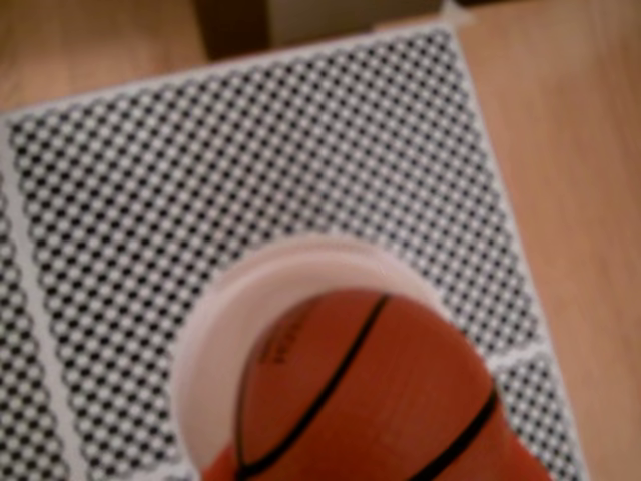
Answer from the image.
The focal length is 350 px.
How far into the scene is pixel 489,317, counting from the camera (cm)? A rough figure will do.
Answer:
It's roughly 22 centimetres from the lens.
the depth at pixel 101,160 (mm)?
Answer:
Looks like 192 millimetres.
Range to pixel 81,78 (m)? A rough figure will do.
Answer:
Its depth is about 0.59 metres.
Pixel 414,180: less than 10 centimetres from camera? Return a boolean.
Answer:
false
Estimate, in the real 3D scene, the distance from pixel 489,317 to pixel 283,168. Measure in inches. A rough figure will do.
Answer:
Around 6 inches, point to point.
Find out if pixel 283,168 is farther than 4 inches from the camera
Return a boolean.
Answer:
true
